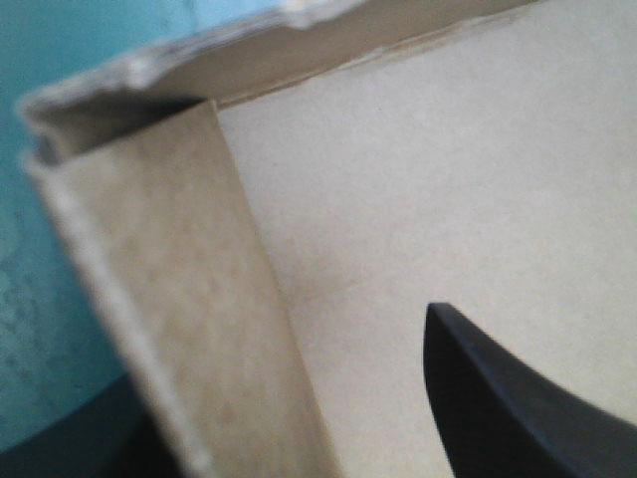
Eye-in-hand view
**Question:** Which side of the fingers is the box located at (266, 186) on, and how far over? Give it in millimetres. Number only. Use signs: + is right.
**Answer:** -18

**Question:** Along the approach direction, how far is the box located at (266, 186) past the fingertips? Give it in millimetres. Number only.
**Answer:** 67

